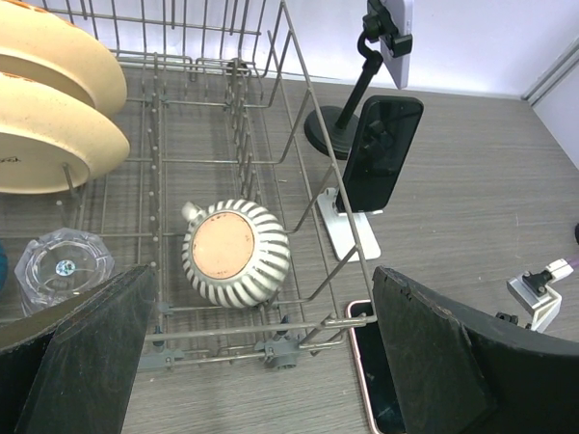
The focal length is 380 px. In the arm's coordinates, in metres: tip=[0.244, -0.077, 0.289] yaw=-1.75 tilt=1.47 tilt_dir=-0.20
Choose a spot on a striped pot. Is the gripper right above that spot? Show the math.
Striped pot: at (235, 255)
Going straight down, the gripper lands at: (202, 398)
Gap right in the picture ≈ 0.008 m
Gap up in the picture ≈ 0.092 m
Picture right, in the arm's axes = (cos(yaw), sin(yaw)) = (cos(-1.75), sin(-1.75)) = (-0.178, -0.984)
Picture up, in the arm's axes = (-sin(yaw), cos(yaw)) = (0.984, -0.178)
Move = gap right × picture right + gap up × picture up = 0.008 × (-0.178, -0.984) + 0.092 × (0.984, -0.178) = (0.089, -0.024) m
New position = tip + move = (0.244, -0.077) + (0.089, -0.024) = (0.333, -0.101) m
Distance to move = √(0.089² + (-0.024)²) = 0.092 m
Lined up (within 0.02 m)? 0.092 ≥ 0.02, so no
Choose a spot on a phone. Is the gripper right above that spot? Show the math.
Phone: at (389, 120)
Going straight down, the gripper lands at: (202, 398)
Gap right in the picture ≈ 0.164 m
Gap up in the picture ≈ 0.260 m
Picture right, in the arm's axes = (cos(yaw), sin(yaw)) = (cos(-1.75), sin(-1.75)) = (-0.178, -0.984)
Picture up, in the arm's axes = (-sin(yaw), cos(yaw)) = (0.984, -0.178)
Move = gap right × picture right + gap up × picture up = 0.164 × (-0.178, -0.984) + 0.260 × (0.984, -0.178) = (0.227, -0.208) m
New position = tip + move = (0.244, -0.077) + (0.227, -0.208) = (0.471, -0.285) m
Distance to move = √(0.227² + (-0.208)²) = 0.308 m
Lined up (within 0.02 m)? 0.308 ≥ 0.02, so no
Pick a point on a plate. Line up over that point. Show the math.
Plate: at (11, 37)
Going straight down, the gripper lands at: (202, 398)
Gap right in the picture ≈ -0.194 m
Gap up in the picture ≈ 0.230 m
Picture right, in the arm's axes = (cos(yaw), sin(yaw)) = (cos(-1.75), sin(-1.75)) = (-0.178, -0.984)
Picture up, in the arm's axes = (-sin(yaw), cos(yaw)) = (0.984, -0.178)
Move = gap right × picture right + gap up × picture up = -0.194 × (-0.178, -0.984) + 0.230 × (0.984, -0.178) = (0.261, 0.150) m
New position = tip + move = (0.244, -0.077) + (0.261, 0.150) = (0.505, 0.073) m
Distance to move = √(0.261² + 0.150²) = 0.301 m
Already lined up (within 0.02 m)? 0.301 ≥ 0.02, so no
